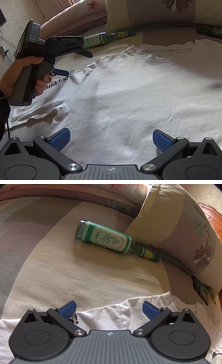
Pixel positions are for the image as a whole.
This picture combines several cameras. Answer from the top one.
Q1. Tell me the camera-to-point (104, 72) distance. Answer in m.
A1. The depth is 0.316 m.

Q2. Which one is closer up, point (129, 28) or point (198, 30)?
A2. It's point (198, 30).

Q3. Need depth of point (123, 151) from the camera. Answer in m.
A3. It's about 0.157 m away.

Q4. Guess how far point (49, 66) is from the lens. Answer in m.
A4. 0.263 m.

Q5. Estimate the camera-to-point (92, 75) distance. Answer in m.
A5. Point (92, 75) sits about 0.328 m away.

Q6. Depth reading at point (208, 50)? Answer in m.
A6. About 0.228 m from the camera.

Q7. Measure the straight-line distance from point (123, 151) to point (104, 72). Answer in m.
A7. Just about 0.205 m.

